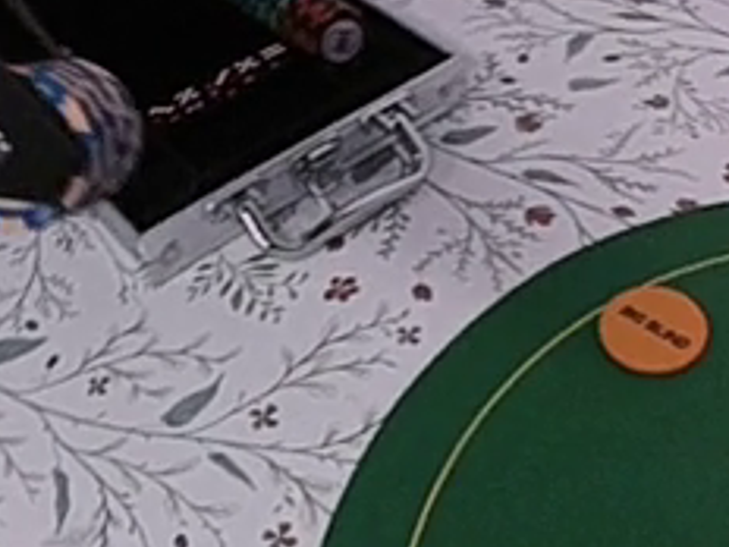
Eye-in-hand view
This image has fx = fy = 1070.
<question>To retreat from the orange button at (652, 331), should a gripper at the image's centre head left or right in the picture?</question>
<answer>Left.</answer>
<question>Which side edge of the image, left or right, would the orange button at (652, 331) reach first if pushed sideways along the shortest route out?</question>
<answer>Right.</answer>
